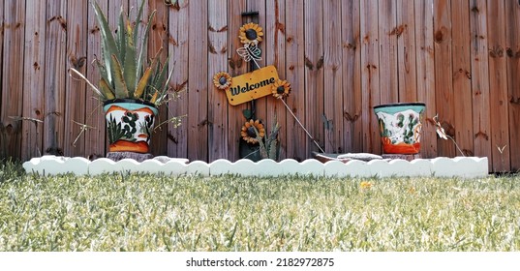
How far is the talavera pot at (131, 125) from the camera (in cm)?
227.5
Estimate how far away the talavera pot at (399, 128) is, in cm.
240.6
